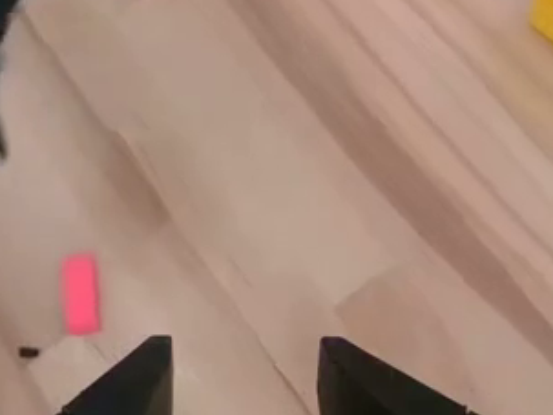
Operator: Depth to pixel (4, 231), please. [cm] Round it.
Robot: 38
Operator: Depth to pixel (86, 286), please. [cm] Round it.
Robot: 36
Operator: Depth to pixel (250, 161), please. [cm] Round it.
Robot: 38
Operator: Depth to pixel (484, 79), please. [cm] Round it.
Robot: 38
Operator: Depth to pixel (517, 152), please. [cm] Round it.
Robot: 37
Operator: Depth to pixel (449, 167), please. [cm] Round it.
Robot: 37
